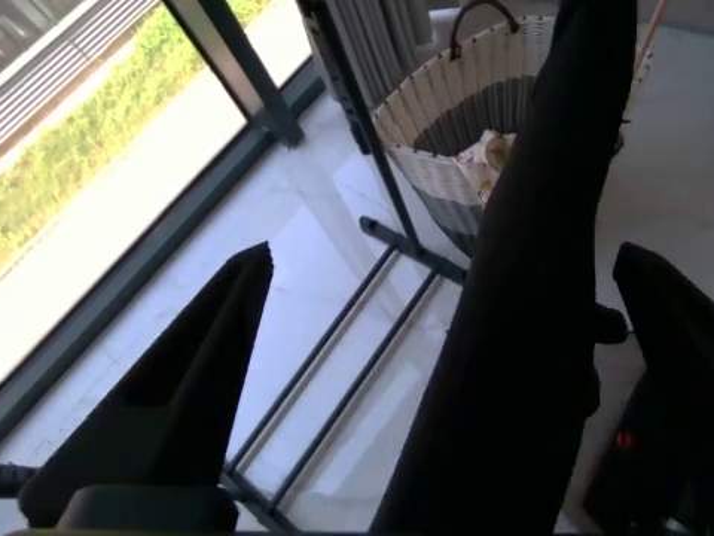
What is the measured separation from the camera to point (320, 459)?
3.111 feet

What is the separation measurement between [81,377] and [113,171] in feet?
6.928

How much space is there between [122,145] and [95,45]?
0.534 m

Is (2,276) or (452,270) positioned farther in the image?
(2,276)

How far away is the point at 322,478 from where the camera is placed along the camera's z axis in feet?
3.062

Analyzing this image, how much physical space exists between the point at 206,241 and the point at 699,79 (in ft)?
4.307

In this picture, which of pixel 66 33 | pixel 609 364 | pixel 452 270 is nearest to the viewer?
pixel 609 364

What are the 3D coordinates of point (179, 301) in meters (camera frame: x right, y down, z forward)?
(-0.397, 0.075, 1.146)

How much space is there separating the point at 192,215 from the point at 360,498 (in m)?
0.729

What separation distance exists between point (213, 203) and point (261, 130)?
0.687 ft

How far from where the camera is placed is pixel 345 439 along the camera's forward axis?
3.121 feet

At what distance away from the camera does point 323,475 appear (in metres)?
0.935

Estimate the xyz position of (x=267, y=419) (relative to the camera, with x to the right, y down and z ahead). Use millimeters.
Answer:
(-174, 299, 986)

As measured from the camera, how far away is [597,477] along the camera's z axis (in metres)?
0.699

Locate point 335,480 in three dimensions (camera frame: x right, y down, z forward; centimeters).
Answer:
(-3.8, 40.0, 92.7)

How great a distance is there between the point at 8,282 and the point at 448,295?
2633mm

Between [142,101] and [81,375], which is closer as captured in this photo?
[81,375]

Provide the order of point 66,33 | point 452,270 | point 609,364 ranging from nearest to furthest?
point 609,364 → point 452,270 → point 66,33

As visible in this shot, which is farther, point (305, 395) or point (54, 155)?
point (54, 155)

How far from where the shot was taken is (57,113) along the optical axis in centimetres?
281.3

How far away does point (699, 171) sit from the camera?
107.4 cm

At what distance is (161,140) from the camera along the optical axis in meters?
2.928

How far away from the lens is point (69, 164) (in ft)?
9.402
